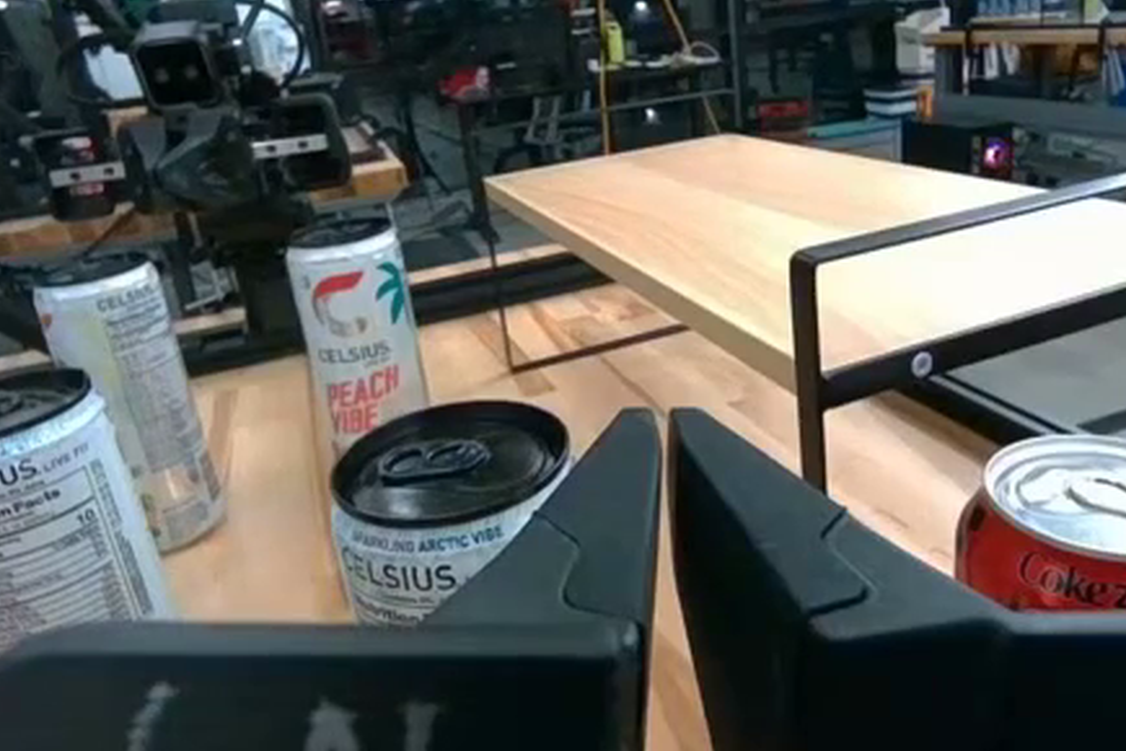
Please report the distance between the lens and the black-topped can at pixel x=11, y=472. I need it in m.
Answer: 0.238 metres.
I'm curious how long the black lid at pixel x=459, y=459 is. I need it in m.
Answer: 0.056 metres.
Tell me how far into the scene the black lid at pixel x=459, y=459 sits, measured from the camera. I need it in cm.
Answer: 19.8 centimetres.
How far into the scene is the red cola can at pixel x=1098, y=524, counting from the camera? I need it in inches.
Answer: 7.8 inches.
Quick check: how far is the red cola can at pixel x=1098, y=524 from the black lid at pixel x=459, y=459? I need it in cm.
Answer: 15.2 centimetres.
